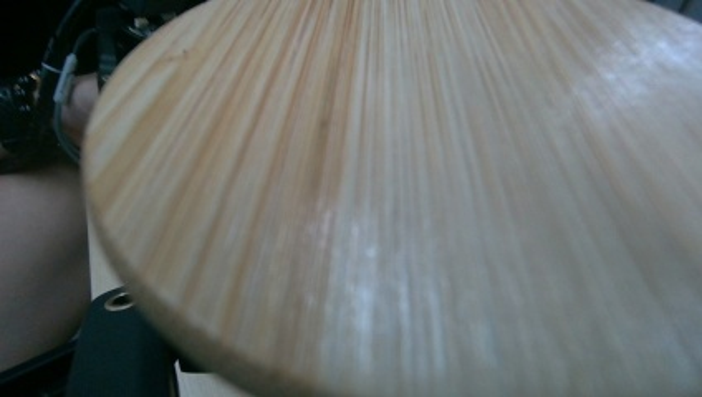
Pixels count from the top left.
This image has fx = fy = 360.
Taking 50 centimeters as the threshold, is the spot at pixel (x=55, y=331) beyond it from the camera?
No

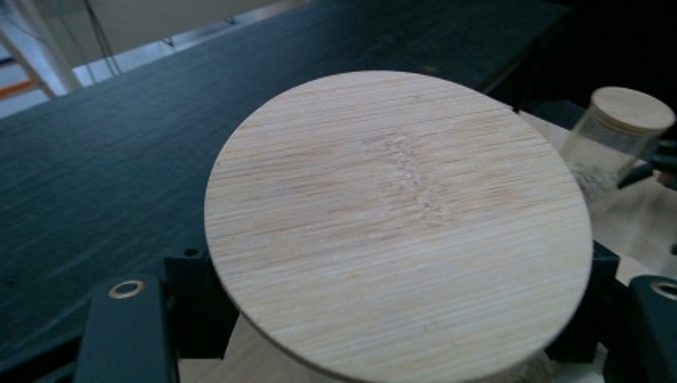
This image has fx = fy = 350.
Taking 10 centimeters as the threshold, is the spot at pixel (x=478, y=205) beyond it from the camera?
No

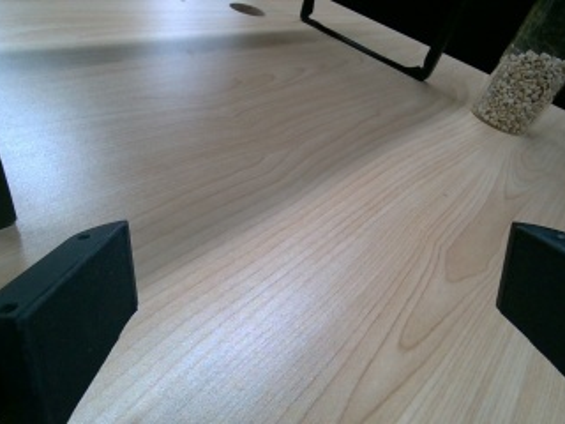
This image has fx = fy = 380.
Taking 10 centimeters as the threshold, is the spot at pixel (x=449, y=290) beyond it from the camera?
Yes

